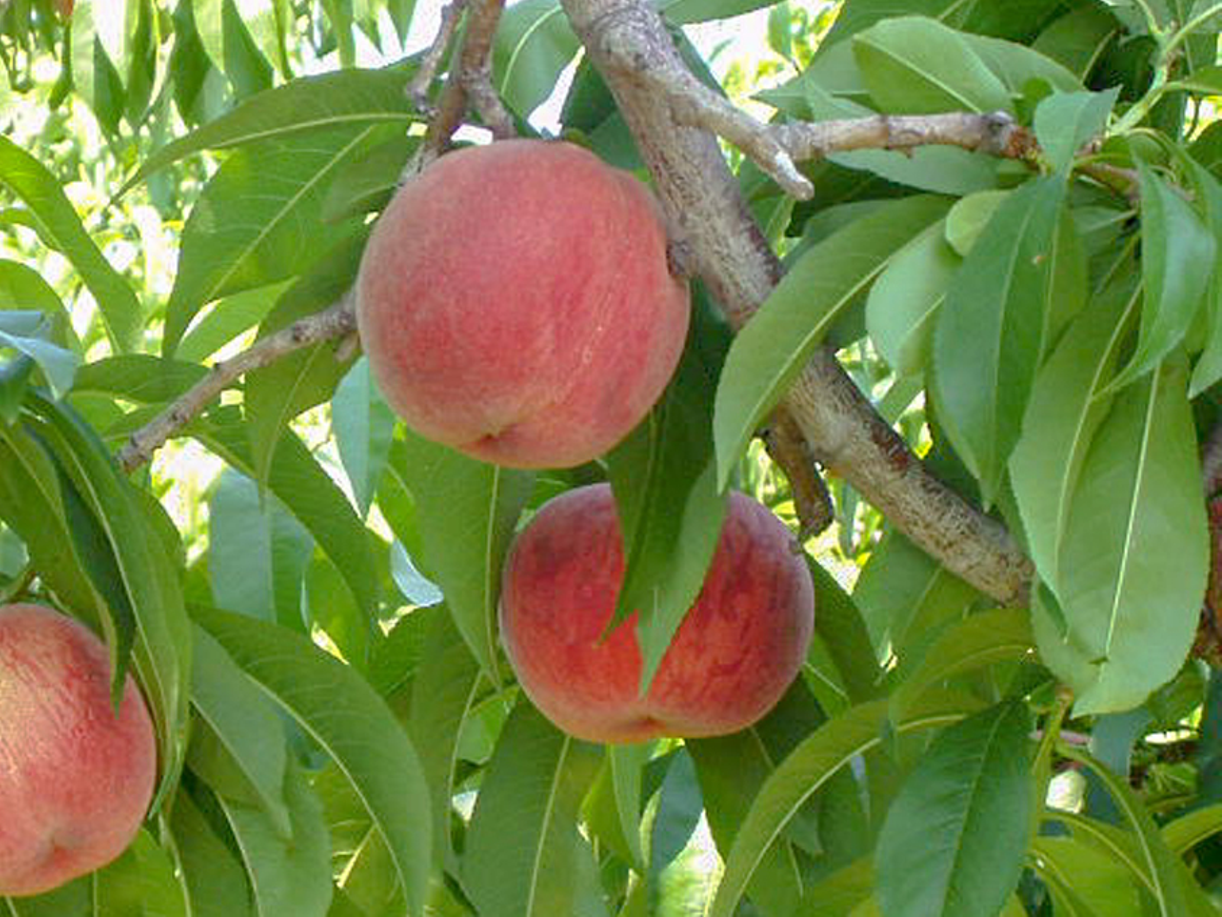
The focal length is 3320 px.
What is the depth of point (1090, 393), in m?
0.750
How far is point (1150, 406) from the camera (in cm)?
76.3
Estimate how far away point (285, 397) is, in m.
0.881
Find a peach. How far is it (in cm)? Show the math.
Location: (523, 303)
Edges: (419, 176), (623, 433)
Size in the image = √((623 − 419)² + (433 − 176)²) = 328 px
Physical size ≈ 7.7 cm
Distance = focal length × physical size ÷ size in the image = 3320 × 7.7 ÷ 328 = 77.9 cm
